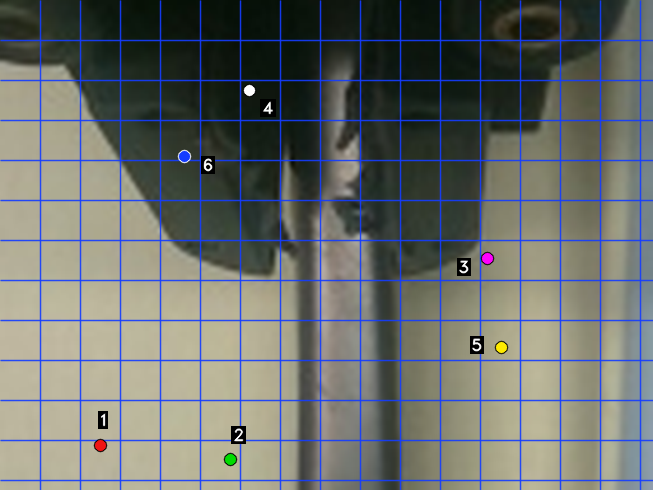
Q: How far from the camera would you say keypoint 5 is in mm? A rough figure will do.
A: 132 mm
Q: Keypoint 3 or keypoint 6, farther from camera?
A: keypoint 3
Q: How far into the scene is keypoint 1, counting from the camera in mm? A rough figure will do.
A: 157 mm
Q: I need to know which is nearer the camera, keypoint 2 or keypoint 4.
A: keypoint 4
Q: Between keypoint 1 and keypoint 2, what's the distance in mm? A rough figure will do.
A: 20 mm
